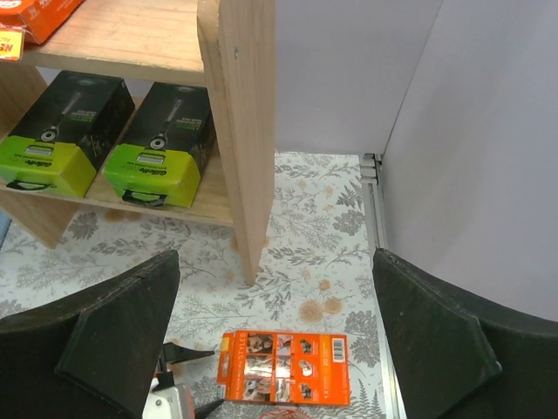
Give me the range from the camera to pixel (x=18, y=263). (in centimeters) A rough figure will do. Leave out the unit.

62

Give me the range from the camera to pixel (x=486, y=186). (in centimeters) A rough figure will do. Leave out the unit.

38

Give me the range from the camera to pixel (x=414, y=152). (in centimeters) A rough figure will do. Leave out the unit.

59

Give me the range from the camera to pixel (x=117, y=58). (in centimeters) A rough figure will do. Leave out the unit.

25

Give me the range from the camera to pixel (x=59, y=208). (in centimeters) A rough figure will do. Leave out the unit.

64

